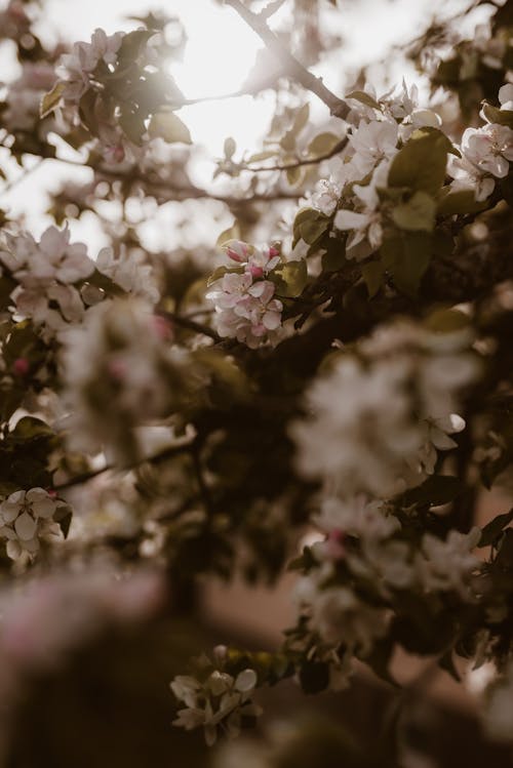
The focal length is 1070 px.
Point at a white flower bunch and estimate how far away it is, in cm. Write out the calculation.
Pixel: (385, 411)
Edges: (309, 477), (463, 335)
Size in the image = √((463 − 309)² + (477 − 335)²) = 209 px
Real size ≈ 9.5 cm
Distance from the camera = focal length × real size ÷ size in the image = 1070 × 9.5 ÷ 209 = 48.6 cm
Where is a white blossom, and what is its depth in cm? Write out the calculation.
Pixel: (119, 374)
Edges: (96, 450), (140, 300)
Size in the image = √((140 − 96)² + (450 − 300)²) = 156 px
Real size ≈ 7.3 cm
Distance from the camera = focal length × real size ÷ size in the image = 1070 × 7.3 ÷ 156 = 50.1 cm
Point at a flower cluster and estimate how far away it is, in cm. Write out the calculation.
Pixel: (371, 577)
Edges: (300, 622), (478, 528)
Size in the image = √((478 − 300)² + (622 − 528)²) = 201 px
Real size ≈ 10.9 cm
Distance from the camera = focal length × real size ÷ size in the image = 1070 × 10.9 ÷ 201 = 58.0 cm
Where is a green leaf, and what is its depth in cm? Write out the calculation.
Pixel: (407, 259)
Edges: (404, 292), (408, 233)
Size in the image = √((408 − 404)² + (292 − 233)²) = 59 px
Real size ≈ 3.6 cm
Distance from the camera = focal length × real size ÷ size in the image = 1070 × 3.6 ÷ 59 = 65.3 cm
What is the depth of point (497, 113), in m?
0.75
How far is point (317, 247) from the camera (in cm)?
75.8
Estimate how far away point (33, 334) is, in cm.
76.2
